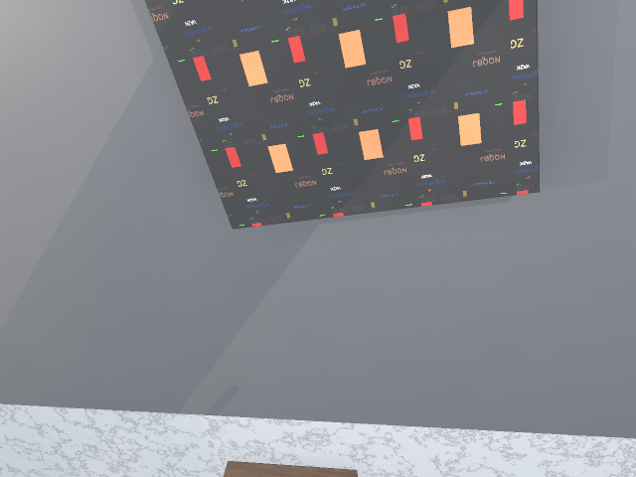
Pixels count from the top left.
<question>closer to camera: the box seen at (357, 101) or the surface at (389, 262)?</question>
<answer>box seen at (357, 101)</answer>
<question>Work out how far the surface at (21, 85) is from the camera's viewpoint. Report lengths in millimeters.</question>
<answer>341</answer>
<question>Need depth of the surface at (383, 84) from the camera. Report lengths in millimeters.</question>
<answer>283</answer>
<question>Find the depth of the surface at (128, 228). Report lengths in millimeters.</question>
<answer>395</answer>
